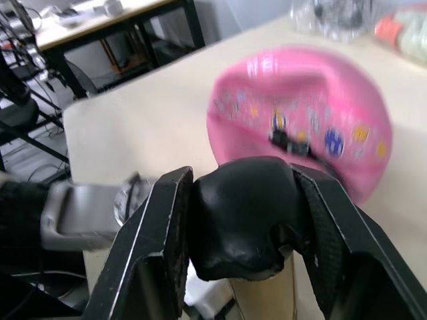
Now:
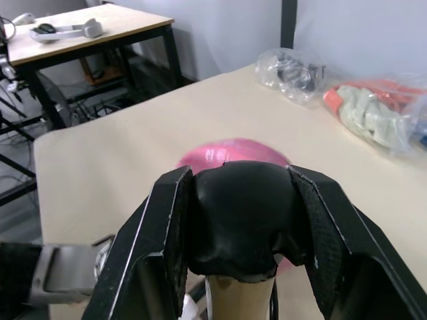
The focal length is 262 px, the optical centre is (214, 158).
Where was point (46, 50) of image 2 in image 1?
[70, 32]
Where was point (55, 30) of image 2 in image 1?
[78, 13]
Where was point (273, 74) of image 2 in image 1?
[310, 16]
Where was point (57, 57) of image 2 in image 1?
[81, 39]
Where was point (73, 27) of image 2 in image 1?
[94, 9]
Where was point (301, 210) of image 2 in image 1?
on the gripper
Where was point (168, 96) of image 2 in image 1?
[194, 57]
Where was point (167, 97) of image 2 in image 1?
[193, 58]
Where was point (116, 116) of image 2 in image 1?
[140, 80]
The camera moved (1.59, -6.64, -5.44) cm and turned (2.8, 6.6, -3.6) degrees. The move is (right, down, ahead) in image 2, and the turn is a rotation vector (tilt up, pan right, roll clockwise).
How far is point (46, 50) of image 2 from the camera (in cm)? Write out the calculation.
Match in image 1: (70, 32)
Lens distortion: small
With the camera's turn undone = (70, 32) rotated by (-2.8, -6.6, 3.6) degrees = (40, 29)
Disparity in y = 29 - 50 = -21 px
Pixels from centre = 29 - 158 = -129 px
Depth = (focal length * move down - pixels from centre * move ahead) / disparity = (262 * (-6.64) - (-129) * (-5.44)) / (-21) = (-1739.68 - 701.76) / (-21) = -2441.44 / (-21) = 116.3 cm
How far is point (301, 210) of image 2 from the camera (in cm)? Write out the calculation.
Match in image 1: it moves with the camera, so can't triangulate
Depth by eye: about 7.7 cm
